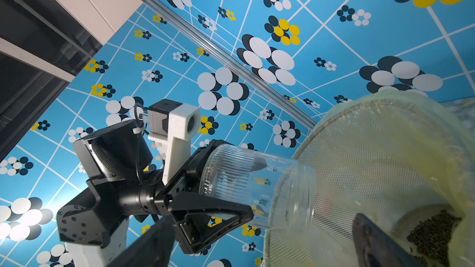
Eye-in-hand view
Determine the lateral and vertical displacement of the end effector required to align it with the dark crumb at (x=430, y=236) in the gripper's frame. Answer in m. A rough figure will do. 0.31 m right, then 0.23 m down
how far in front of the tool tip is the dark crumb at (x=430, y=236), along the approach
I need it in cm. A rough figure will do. ~15 cm
